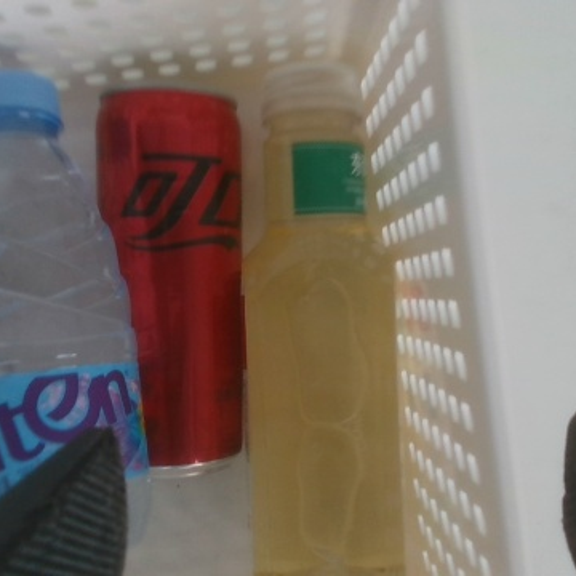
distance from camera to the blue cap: 25 centimetres
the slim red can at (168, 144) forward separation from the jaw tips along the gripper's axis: 16 centimetres
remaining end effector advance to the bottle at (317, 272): 14 centimetres
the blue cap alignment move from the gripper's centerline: left: 11 centimetres, up: 5 centimetres
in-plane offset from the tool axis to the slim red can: left: 6 centimetres, up: 3 centimetres
